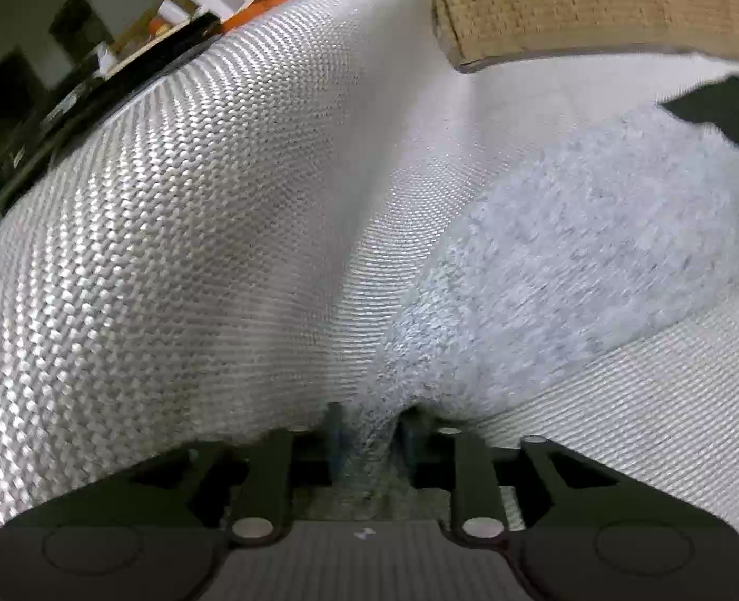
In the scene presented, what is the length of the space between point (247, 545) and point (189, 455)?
0.038 metres

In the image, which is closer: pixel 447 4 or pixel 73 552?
pixel 73 552

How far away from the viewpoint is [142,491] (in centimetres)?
6.3

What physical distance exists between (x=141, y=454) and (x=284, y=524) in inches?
2.20

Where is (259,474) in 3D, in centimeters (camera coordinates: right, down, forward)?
(-2.4, 3.8, 7.8)

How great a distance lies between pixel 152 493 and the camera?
63 mm

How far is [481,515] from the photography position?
6.3 centimetres

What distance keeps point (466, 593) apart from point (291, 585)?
2.6 cm

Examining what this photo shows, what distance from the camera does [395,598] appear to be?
0.143 feet

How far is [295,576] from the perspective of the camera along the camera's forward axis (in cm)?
4.8

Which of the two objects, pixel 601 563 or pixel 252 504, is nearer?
pixel 601 563

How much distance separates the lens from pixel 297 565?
5.0cm

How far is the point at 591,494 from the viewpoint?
6.3cm

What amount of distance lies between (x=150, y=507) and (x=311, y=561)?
0.033 m

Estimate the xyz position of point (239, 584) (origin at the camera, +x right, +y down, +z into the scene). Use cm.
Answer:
(-1.9, 4.2, 4.5)

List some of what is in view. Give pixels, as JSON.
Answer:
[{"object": "white woven cover", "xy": [166, 229]}]

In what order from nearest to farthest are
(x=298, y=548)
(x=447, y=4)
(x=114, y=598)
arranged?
(x=114, y=598)
(x=298, y=548)
(x=447, y=4)

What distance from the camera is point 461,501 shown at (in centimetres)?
6.9
